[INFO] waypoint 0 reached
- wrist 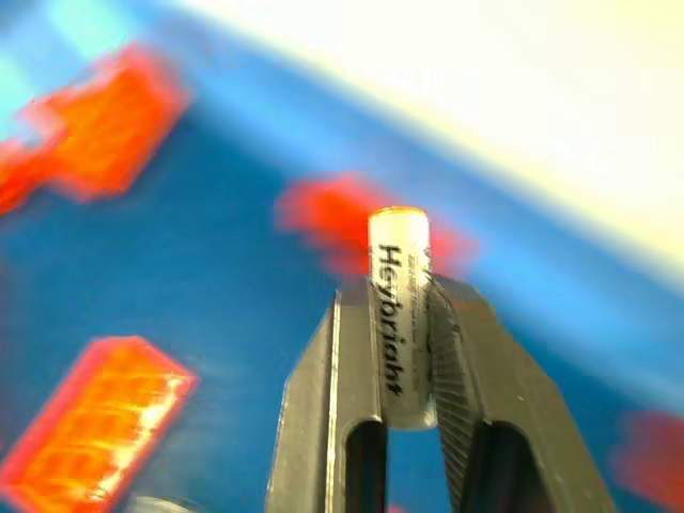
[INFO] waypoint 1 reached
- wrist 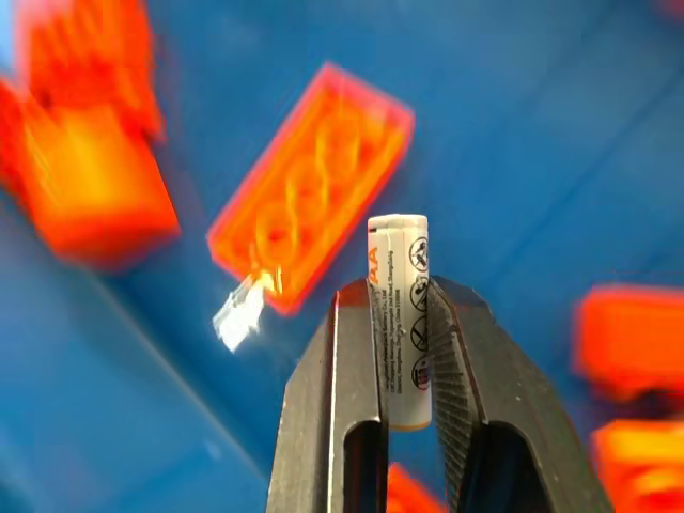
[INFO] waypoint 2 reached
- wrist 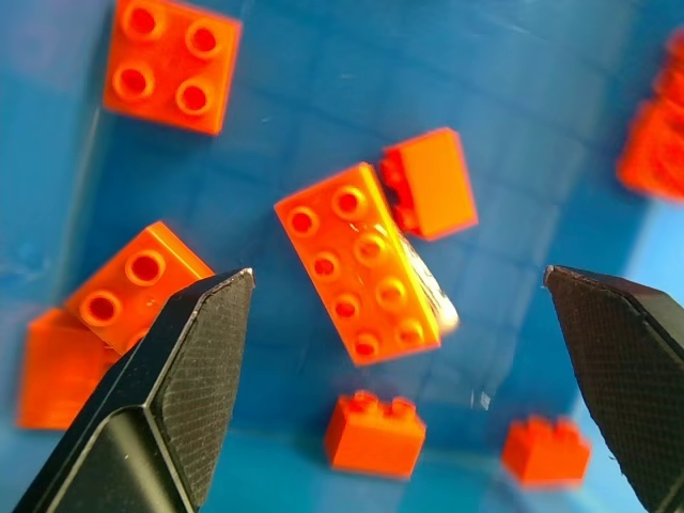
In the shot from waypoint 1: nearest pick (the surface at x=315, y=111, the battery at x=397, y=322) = the battery at x=397, y=322
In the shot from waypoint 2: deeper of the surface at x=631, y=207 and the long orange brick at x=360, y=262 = the surface at x=631, y=207
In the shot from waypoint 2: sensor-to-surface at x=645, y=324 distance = 2.6 inches
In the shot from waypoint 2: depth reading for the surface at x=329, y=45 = 5.1 inches
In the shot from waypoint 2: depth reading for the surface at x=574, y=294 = 3.5 inches
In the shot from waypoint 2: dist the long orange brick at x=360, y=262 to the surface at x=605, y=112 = 4.7 inches
